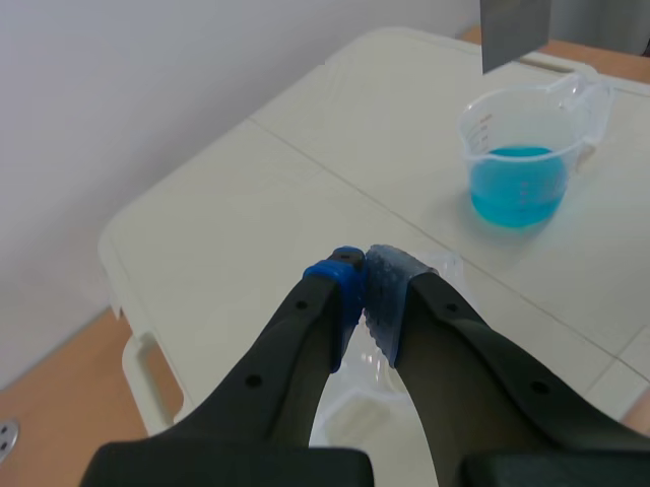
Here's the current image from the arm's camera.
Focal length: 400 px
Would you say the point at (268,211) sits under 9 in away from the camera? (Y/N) N.
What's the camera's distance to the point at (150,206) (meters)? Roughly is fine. About 0.52 m from the camera.
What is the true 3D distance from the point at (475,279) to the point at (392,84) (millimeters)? Just about 313 mm.
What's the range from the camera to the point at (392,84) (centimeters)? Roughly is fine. About 52 cm from the camera.
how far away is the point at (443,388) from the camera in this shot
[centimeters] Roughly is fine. The point at (443,388) sits about 7 cm away.
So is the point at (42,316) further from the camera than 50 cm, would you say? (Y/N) Y.
